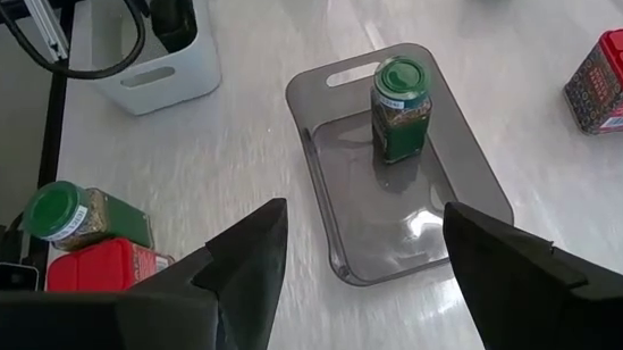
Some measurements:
1. which is bigger, the grey tray at 380,200 or the green-lidded jar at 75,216, in real life?
The grey tray
2. How should the green-lidded jar at 75,216 be displaced, using the camera's left/right, up/down and forward/back directions, so that it sits where the grey tray at 380,200 is?
24.5 cm to the right; 0.1 cm up; 8.6 cm forward
